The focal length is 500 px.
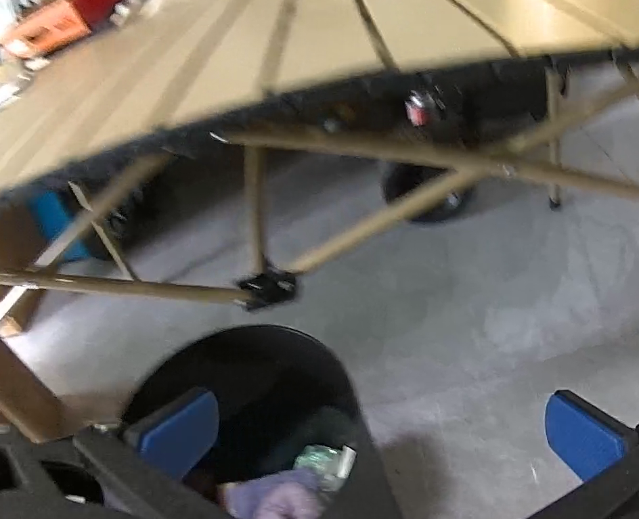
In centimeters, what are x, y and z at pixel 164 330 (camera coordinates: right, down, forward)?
(-28.9, 12.8, 89.3)

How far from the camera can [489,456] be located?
553 millimetres

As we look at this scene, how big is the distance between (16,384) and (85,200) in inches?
13.43

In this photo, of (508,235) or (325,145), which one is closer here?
(325,145)

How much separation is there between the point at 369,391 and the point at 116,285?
403 mm

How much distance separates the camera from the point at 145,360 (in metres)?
0.85

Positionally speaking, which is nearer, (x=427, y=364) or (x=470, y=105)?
(x=427, y=364)

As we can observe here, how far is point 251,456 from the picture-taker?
0.54m

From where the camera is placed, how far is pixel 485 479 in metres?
0.53

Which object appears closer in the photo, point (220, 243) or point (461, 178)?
point (461, 178)

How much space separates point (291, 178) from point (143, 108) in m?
0.92

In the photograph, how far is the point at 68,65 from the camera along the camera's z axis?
1.862 ft

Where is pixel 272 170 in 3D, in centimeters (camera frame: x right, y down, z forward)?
(-11.9, -21.8, 123.3)

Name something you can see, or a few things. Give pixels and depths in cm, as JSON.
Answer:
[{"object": "bin", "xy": [247, 363], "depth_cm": 46.5}, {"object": "folding table", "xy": [315, 58], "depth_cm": 25.2}]

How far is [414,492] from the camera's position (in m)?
0.55

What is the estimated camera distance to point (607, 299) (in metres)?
0.67

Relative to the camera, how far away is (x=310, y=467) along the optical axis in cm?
52.2

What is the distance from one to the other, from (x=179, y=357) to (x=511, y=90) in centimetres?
82.4
